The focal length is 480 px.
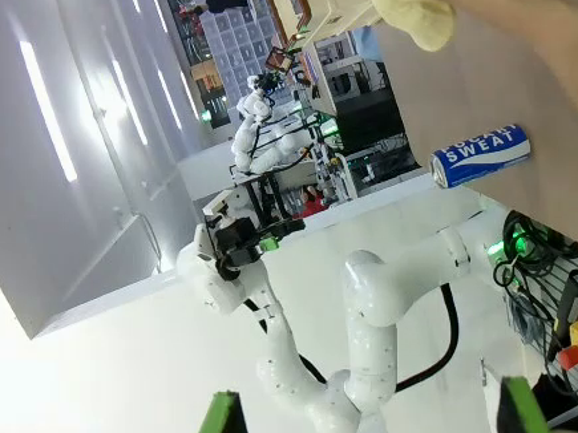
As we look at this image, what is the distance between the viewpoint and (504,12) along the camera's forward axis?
0.326 m

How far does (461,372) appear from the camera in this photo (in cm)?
223.2

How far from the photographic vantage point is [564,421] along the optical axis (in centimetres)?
112.7

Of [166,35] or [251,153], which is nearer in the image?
[251,153]

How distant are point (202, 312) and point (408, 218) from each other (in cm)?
97.0

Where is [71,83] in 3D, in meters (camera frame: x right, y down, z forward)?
(-1.770, -1.085, 3.524)

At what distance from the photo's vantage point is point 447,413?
229.1cm

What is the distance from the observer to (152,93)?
18.417 feet

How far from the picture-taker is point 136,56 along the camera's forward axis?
16.747ft

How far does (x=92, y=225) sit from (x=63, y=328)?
1.317 metres

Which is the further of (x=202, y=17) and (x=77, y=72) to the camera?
(x=202, y=17)

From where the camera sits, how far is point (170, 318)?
6.654 feet

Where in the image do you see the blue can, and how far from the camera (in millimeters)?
(480, 157), 583 millimeters

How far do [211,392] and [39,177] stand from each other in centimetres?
166.5

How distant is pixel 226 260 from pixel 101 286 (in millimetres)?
2363

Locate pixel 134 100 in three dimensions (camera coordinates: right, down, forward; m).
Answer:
(-1.676, -1.260, 4.932)

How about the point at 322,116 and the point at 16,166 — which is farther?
the point at 322,116

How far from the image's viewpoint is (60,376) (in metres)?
2.068
